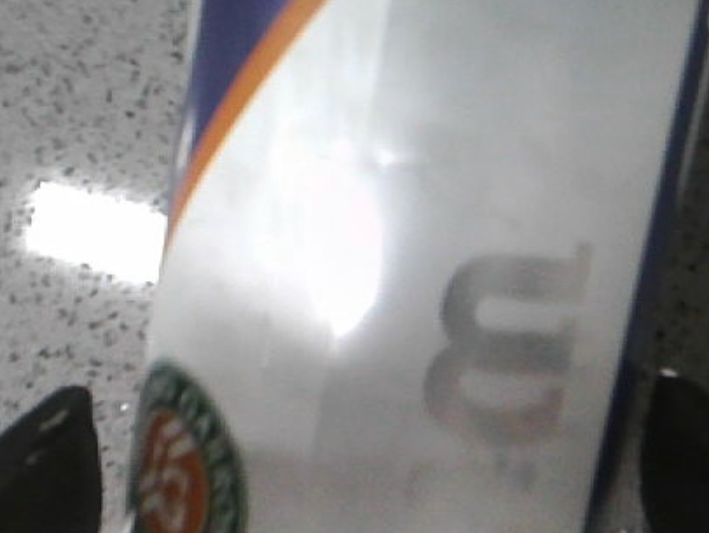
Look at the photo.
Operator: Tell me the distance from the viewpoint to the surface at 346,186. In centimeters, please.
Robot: 9.5 centimeters.
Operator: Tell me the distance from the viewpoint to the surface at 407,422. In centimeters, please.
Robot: 10.0 centimeters.
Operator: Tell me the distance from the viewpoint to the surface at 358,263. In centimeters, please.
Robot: 9.6 centimeters.
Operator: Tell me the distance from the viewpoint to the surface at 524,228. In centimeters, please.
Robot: 9.5 centimeters.
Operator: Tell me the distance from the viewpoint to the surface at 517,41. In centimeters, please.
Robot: 9.1 centimeters.
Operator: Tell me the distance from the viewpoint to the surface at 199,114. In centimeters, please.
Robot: 10.2 centimeters.
